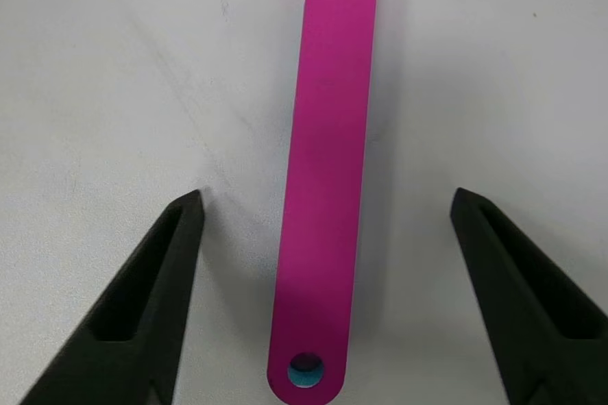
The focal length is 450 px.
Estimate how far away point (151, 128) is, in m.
0.133
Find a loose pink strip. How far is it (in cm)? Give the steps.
Location: (325, 179)
Edge pixels: (285, 185), (361, 192)
Span in the image = √((361 − 285)² + (192 − 185)²) = 76 px
Actual span ≈ 1.9 cm
Distance from the camera = focal length × actual span ÷ span in the image = 450 × 1.9 ÷ 76 = 11.2 cm
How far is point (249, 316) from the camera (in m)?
0.126
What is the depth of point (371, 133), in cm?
13.3
